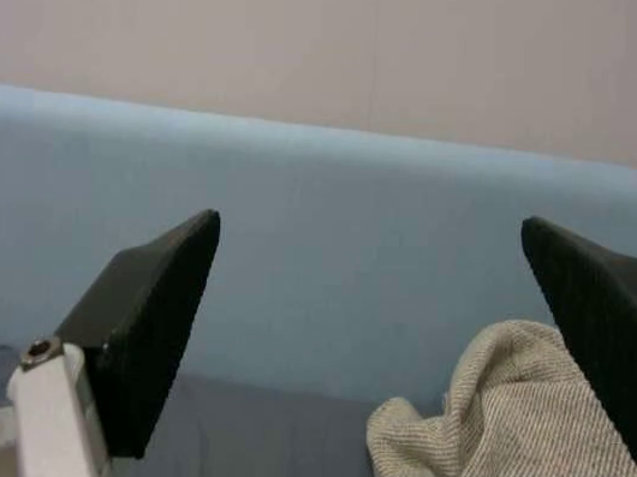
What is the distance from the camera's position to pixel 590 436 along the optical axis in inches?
16.47

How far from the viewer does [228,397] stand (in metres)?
0.674

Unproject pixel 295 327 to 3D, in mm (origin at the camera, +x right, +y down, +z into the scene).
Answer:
(-43, 128, 758)

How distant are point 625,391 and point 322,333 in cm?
68.1

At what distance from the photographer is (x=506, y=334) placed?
1.707 feet

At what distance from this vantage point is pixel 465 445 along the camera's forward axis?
46.1 centimetres

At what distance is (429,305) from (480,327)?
0.100m

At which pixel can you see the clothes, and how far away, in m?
[522, 421], 0.440 m

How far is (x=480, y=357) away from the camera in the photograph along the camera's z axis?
0.499m

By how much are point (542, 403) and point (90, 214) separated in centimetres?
78.4

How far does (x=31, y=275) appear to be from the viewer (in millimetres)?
786

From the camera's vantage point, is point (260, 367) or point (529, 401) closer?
point (529, 401)

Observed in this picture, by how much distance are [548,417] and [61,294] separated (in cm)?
84.7

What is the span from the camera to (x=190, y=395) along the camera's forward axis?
0.669m

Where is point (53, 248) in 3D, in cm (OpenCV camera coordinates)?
(-50.8, 1.3, 77.3)

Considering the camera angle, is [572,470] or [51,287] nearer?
[572,470]

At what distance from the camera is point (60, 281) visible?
0.783m
